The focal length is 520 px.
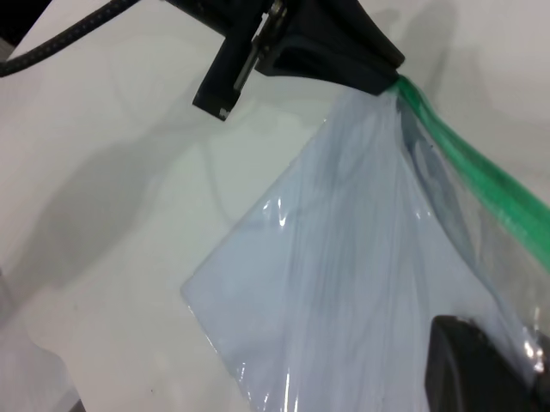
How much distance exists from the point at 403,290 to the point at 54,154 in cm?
42.5

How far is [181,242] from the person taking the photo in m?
0.43

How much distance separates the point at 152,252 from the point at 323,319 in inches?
7.04

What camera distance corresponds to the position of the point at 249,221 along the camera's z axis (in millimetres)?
392

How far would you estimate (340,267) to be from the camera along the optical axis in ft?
1.10

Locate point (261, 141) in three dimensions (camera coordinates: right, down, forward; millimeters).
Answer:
(-7, -56, 422)

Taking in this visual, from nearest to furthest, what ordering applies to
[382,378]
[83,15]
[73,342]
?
[382,378]
[73,342]
[83,15]

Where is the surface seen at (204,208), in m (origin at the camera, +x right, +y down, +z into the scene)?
(-0.054, -0.002, 0.430)

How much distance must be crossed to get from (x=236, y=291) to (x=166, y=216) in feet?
0.37

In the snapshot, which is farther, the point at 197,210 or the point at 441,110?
the point at 197,210

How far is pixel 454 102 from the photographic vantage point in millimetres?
342

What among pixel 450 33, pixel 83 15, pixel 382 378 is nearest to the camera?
pixel 382 378

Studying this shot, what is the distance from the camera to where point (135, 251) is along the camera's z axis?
1.494 feet

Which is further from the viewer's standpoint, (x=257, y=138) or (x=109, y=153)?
(x=109, y=153)

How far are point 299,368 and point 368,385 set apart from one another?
48 millimetres

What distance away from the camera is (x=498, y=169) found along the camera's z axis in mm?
301

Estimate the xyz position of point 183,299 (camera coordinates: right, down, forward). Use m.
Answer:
(-0.068, 0.070, 0.408)

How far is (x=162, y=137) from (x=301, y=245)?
0.658ft

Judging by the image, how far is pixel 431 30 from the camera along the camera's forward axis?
36.9 cm

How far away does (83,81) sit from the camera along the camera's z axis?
592 mm

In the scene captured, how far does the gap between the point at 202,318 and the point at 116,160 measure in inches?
8.07

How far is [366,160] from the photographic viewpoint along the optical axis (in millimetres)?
345
